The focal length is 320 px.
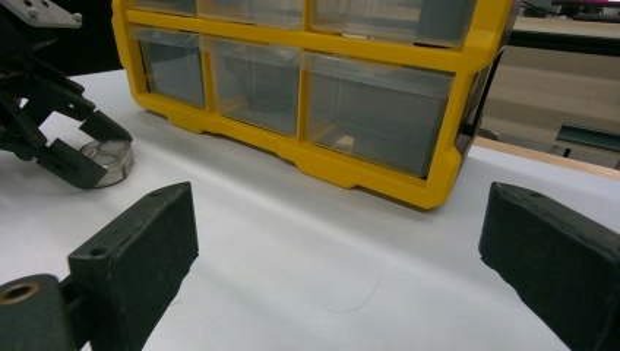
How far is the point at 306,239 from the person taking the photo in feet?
0.700

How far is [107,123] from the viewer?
0.971ft

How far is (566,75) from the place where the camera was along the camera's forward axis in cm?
78.2

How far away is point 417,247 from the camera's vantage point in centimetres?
21.1

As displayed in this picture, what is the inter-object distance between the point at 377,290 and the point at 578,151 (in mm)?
938

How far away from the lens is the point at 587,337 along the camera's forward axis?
6.4 centimetres

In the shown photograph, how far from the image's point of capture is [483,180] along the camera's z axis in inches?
11.60

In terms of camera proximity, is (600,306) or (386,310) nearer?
(600,306)

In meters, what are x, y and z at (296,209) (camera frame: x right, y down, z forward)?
(-0.010, 0.026, 0.241)

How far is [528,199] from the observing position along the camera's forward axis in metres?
0.081

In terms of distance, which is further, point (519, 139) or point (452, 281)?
point (519, 139)

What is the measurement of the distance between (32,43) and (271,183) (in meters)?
0.206

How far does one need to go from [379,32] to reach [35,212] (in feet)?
0.891

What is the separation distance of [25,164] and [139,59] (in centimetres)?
17.4

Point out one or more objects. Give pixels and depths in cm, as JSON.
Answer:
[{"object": "case", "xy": [110, 161], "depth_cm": 26.0}]

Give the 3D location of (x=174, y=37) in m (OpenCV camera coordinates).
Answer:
(-0.139, -0.142, 0.325)

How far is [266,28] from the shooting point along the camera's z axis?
0.865 ft

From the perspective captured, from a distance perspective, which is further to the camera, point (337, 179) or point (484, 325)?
point (337, 179)
